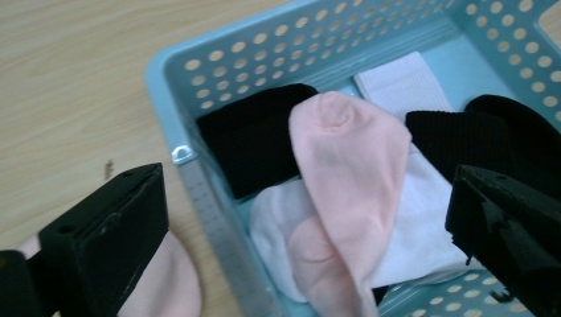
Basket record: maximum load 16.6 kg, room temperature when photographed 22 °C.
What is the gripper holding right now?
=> Nothing that can be seen
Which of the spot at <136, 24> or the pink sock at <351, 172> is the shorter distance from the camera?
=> pink sock at <351, 172>
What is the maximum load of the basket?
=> The basket's maximum load is 16.6 kg.
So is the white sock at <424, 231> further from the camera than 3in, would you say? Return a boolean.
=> True
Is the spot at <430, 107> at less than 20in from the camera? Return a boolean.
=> True
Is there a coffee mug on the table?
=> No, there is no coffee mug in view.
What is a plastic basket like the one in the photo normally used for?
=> It is normally used for storing or carrying small things such as clothes.
